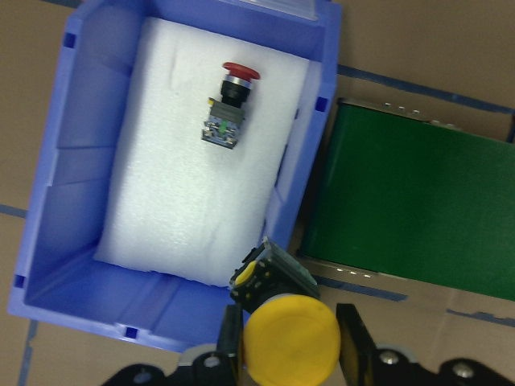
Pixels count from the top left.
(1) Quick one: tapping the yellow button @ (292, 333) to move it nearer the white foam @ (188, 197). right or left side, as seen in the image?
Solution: Right.
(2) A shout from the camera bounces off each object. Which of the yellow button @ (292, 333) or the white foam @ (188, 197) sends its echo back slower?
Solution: The white foam.
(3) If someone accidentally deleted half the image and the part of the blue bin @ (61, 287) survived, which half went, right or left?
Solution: Right.
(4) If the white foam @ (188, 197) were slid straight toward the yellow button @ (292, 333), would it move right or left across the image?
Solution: Right.
